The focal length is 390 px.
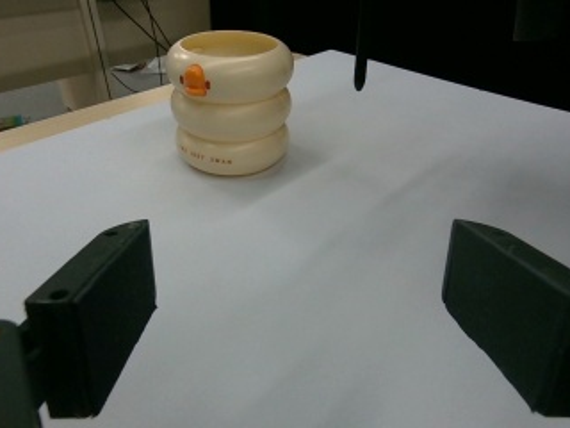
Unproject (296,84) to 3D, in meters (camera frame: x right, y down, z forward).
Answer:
(0.015, -0.174, 0.523)

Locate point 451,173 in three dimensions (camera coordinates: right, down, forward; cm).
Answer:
(15.1, -3.7, 35.8)

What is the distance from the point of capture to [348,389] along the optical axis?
19.2 centimetres

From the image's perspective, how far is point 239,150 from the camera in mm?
314

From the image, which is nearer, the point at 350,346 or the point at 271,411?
the point at 271,411

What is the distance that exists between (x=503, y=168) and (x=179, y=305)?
1.044 feet

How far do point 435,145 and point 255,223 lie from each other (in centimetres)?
22.2

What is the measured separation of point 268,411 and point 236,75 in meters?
0.21

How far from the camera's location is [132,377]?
0.620 ft

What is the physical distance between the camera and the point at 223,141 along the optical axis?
30.9cm

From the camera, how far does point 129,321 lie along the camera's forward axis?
8.5cm

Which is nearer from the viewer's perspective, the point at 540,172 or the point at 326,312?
the point at 326,312

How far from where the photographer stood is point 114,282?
7.9cm

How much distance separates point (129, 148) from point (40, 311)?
0.33 m

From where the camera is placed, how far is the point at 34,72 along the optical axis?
1385mm

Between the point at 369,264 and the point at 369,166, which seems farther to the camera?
the point at 369,166

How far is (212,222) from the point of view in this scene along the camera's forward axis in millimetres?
288
